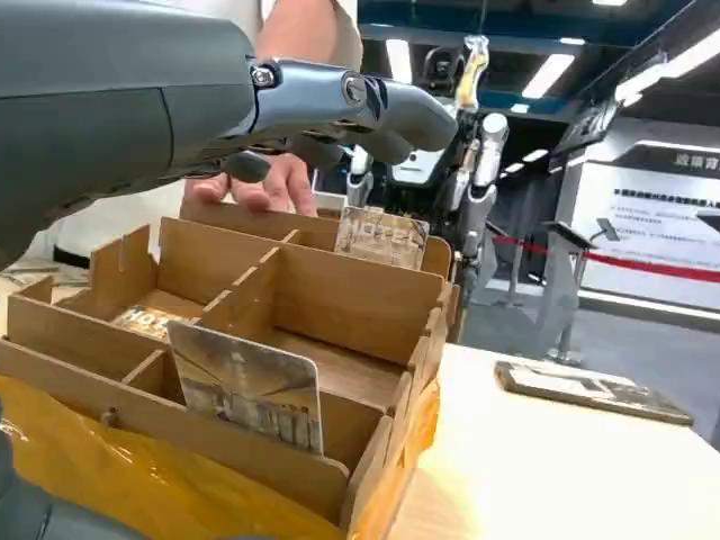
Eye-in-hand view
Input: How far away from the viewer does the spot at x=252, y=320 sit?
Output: Approx. 27.1 centimeters.
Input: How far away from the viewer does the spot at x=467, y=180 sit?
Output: Approx. 198.1 centimeters.
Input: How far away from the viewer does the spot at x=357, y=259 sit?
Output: Approx. 27.6 centimeters.
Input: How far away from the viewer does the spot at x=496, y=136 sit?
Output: Approx. 192.9 centimeters.
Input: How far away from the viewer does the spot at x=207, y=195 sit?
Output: Approx. 33.2 centimeters.
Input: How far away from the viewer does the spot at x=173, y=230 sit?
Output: Approx. 31.6 centimeters.
